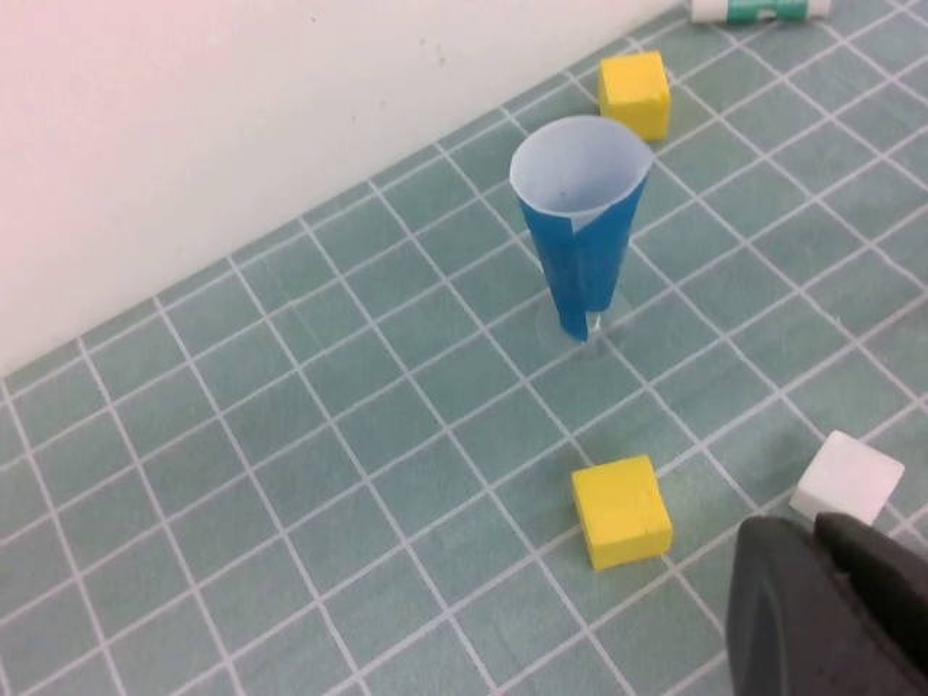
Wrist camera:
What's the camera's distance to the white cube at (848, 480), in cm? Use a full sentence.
The range from the camera to the white cube at (848, 480) is 39.6 cm.
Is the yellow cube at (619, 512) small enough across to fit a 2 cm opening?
No
